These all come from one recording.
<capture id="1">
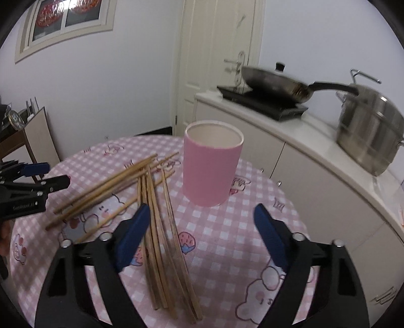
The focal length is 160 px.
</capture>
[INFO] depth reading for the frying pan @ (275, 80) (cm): 41.7
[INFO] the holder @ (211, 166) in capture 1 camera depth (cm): 19.2
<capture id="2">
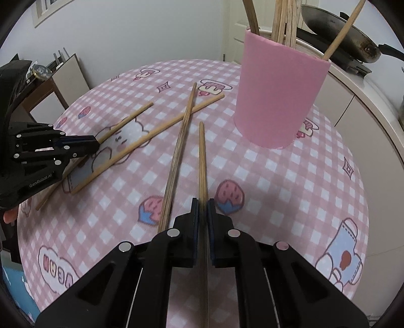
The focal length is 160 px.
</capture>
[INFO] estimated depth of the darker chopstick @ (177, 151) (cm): 15.6
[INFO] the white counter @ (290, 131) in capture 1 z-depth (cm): 37.8
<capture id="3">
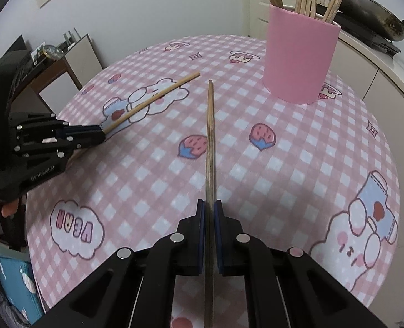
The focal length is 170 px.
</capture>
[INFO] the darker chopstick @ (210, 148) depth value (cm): 15.5
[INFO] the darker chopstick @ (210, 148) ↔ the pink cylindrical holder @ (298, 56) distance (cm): 13.0
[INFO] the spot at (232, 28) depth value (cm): 124.7
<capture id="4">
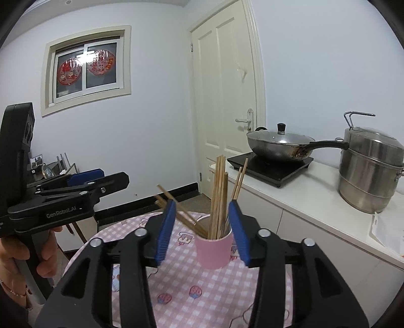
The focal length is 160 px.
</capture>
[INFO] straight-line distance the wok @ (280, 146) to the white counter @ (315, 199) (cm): 22.6
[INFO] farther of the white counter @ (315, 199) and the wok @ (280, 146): wok
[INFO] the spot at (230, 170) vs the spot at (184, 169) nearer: spot at (230, 170)
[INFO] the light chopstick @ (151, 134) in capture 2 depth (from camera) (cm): 16.8
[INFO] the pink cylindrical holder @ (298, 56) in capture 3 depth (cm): 12.5
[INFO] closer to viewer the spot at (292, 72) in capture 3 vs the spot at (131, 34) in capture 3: spot at (292, 72) in capture 3
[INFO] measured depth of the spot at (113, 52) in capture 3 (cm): 112.8
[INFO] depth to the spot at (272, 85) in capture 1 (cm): 43.8
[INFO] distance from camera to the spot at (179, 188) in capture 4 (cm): 192.6
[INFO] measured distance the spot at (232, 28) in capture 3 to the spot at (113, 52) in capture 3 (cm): 112.4
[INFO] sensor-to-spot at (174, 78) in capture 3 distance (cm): 22.5
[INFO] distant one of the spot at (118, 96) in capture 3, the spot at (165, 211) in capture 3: spot at (118, 96) in capture 3
